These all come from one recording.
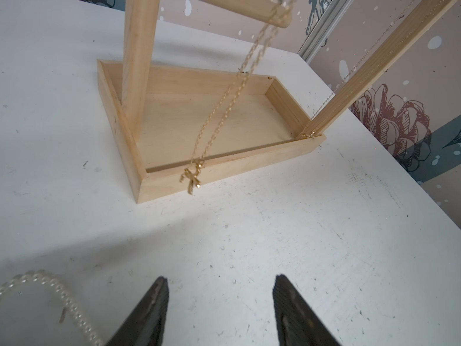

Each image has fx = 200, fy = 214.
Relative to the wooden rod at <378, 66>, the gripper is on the left.
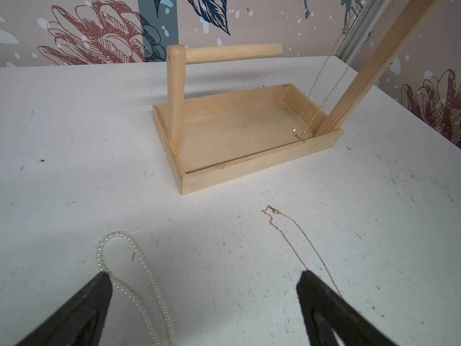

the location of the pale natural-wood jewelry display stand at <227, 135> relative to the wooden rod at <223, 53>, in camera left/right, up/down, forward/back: 0.021 m right, 0.061 m down and 0.138 m forward
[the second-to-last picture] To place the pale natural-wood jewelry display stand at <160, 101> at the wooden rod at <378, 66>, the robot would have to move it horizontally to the right in the image.
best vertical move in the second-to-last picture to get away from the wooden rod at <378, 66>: down
